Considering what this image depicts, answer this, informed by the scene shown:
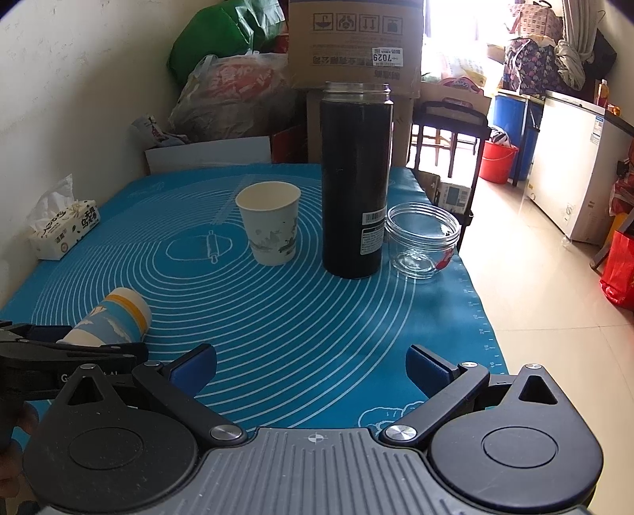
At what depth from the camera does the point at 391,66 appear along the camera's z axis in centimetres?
44.1

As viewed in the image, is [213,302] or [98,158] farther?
[98,158]

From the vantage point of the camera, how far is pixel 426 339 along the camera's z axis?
0.25 m

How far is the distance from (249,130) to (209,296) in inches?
19.20

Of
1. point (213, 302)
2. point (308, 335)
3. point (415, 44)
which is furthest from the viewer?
point (415, 44)

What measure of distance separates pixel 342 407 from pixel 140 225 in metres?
0.44

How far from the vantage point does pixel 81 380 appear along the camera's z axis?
6.6 centimetres

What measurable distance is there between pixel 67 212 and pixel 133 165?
306 millimetres

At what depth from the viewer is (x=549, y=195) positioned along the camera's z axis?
1.44 metres

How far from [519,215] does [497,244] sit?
1.658ft

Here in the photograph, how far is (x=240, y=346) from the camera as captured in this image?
0.25 meters

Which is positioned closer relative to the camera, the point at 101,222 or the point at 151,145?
the point at 101,222

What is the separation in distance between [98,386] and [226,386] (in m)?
0.16

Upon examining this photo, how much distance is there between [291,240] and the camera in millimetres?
322

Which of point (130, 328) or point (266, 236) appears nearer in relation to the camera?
point (130, 328)

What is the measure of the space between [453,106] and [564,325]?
0.89 metres

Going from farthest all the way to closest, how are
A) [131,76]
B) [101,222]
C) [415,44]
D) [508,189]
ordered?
[508,189]
[131,76]
[101,222]
[415,44]

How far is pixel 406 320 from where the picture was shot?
0.27m

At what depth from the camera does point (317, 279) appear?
1.033 feet

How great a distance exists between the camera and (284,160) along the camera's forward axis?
2.179 ft

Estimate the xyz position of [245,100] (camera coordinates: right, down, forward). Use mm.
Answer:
(-172, -428, 599)

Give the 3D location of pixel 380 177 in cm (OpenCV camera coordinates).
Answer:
(5.7, -9.2, 25.2)

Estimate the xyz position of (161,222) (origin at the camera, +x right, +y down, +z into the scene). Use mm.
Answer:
(-260, -96, 439)
